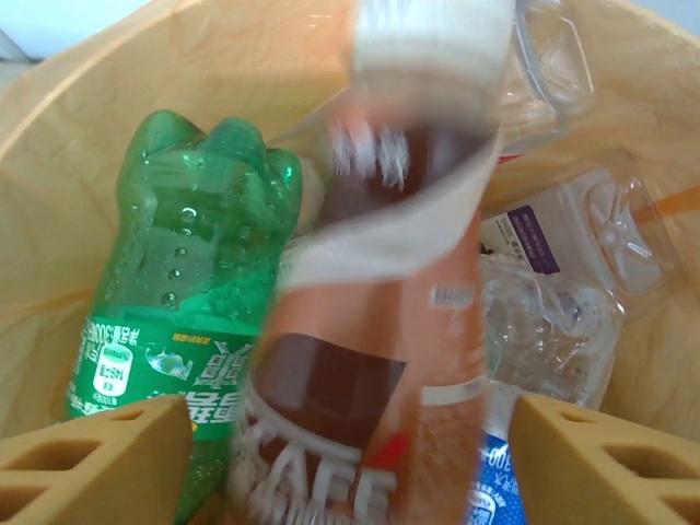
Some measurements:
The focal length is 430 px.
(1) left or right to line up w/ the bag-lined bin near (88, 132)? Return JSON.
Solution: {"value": "left"}
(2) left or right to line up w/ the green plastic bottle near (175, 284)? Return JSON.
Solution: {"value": "left"}
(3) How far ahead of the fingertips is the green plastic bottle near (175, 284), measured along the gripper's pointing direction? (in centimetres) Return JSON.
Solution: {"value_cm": 4.2}
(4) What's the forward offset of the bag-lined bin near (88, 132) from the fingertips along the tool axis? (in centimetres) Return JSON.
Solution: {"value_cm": 8.9}
